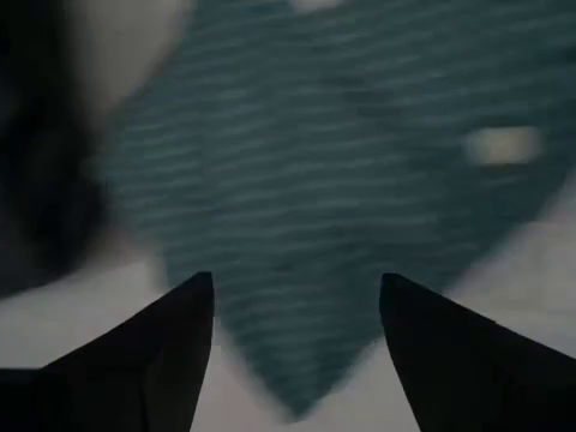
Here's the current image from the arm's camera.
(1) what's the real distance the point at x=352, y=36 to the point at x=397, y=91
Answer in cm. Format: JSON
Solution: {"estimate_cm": 3.7}
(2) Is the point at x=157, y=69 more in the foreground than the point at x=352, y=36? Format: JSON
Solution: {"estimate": false}
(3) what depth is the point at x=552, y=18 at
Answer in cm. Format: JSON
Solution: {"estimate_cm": 17.0}
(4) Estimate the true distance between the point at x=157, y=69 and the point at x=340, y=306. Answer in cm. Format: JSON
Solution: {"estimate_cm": 18.1}
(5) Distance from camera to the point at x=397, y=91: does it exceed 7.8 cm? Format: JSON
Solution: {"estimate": true}
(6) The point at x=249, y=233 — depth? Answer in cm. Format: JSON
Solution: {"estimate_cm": 20.2}
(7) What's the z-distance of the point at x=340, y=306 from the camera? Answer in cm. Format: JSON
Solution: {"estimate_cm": 19.1}
